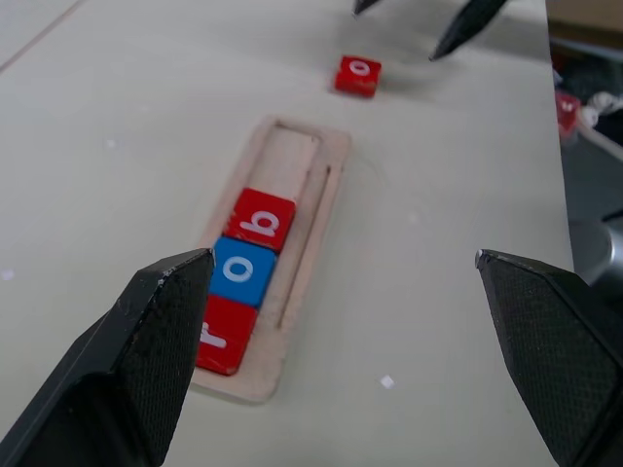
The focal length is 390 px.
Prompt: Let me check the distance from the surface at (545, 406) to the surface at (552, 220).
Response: Just about 0.195 meters.

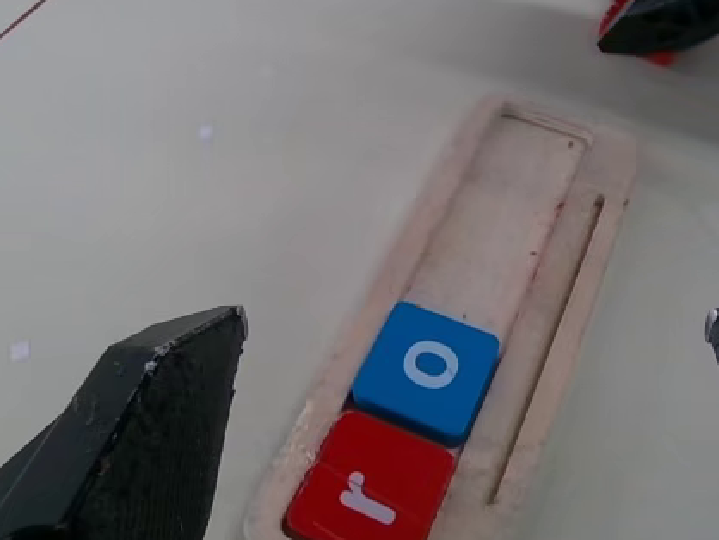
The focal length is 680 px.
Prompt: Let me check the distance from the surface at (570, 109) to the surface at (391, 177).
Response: Just about 0.072 meters.

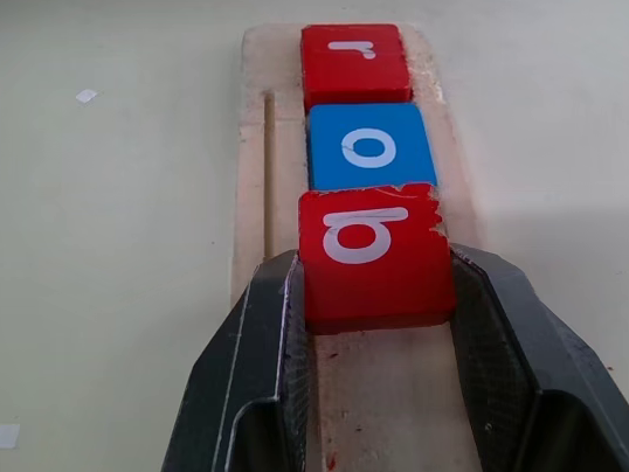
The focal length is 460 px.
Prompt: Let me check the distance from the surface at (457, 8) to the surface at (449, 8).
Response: Just about 0.003 meters.

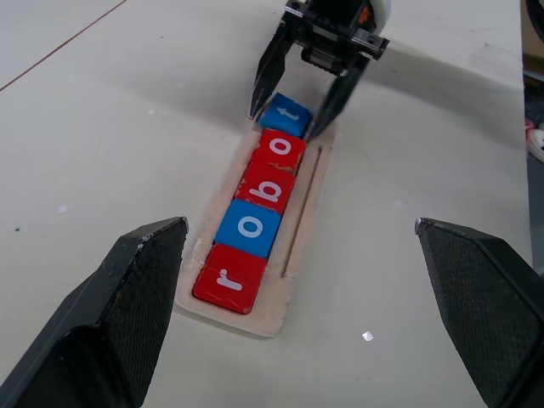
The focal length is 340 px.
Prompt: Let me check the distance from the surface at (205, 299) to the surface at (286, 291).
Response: Just about 0.044 meters.

